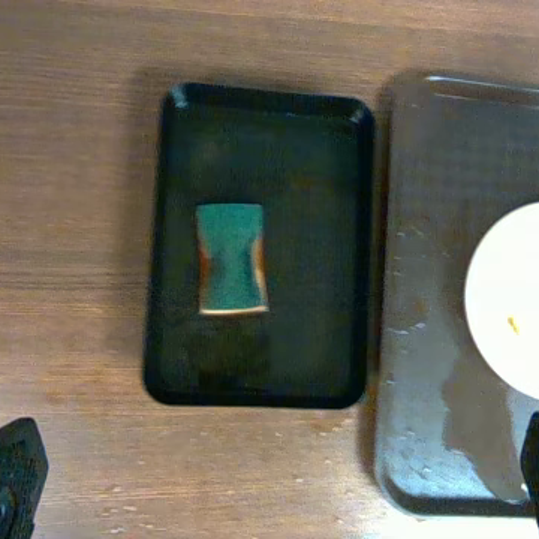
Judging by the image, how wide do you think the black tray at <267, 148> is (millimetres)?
200 mm
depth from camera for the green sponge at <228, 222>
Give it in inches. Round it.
16 in
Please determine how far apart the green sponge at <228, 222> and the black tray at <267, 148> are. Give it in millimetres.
88 mm
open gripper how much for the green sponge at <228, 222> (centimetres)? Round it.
5 cm
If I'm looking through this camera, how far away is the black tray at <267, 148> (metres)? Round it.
0.46 m
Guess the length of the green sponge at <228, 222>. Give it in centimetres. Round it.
10 cm
